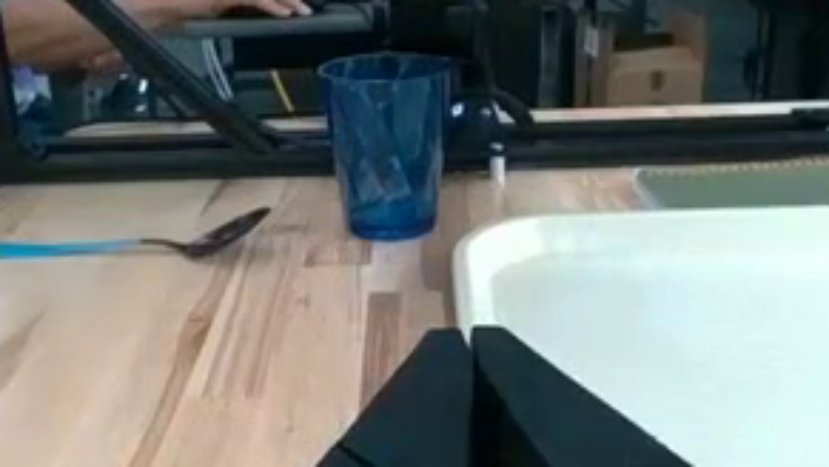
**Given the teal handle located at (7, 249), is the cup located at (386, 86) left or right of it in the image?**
right

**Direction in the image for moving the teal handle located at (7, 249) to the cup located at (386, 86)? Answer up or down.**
up

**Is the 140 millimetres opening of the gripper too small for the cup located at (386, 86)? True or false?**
false

